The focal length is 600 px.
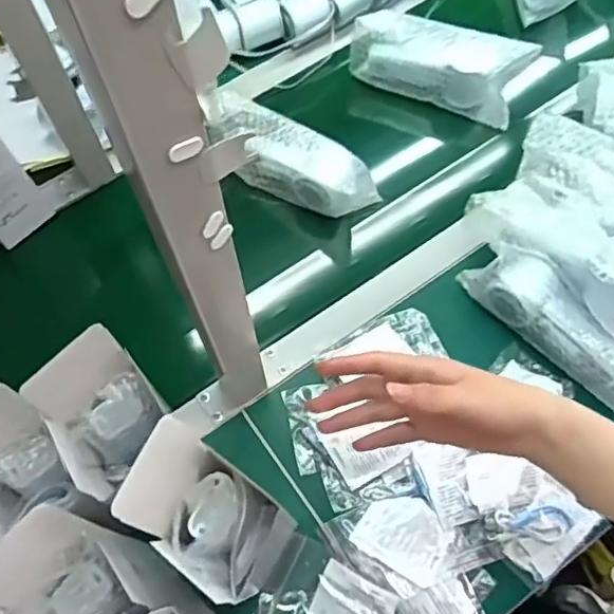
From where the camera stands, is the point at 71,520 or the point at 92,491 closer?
the point at 71,520

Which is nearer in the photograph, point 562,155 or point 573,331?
point 573,331

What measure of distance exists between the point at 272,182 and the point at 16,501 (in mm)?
447

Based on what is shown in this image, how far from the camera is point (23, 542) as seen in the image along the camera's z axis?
14.15 inches

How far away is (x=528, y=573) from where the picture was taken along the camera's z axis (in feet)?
1.784

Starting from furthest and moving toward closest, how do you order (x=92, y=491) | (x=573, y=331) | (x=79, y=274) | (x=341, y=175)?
(x=79, y=274), (x=341, y=175), (x=573, y=331), (x=92, y=491)

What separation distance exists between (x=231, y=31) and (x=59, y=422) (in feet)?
1.879

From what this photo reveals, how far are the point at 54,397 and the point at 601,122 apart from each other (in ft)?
2.171

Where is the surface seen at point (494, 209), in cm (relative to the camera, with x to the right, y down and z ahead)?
(19.2, -9.9, 63.2)

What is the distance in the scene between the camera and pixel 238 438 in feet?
1.991

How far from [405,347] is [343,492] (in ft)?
0.536

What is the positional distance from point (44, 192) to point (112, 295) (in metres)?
0.221

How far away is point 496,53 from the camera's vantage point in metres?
0.741

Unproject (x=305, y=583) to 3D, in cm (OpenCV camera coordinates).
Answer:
(-0.2, 25.7, 54.1)

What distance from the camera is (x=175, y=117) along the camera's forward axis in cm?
26.8

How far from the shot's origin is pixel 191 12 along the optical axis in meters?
0.849

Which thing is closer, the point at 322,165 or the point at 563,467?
the point at 563,467

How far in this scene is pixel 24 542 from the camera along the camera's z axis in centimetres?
36.0

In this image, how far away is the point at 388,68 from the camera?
2.570 feet

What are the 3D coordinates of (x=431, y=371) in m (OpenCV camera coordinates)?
(0.079, 0.042, 0.385)

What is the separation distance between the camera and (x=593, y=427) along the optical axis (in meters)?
0.371

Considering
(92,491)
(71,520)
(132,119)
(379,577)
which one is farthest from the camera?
(379,577)

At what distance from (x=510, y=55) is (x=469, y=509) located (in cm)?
52.1
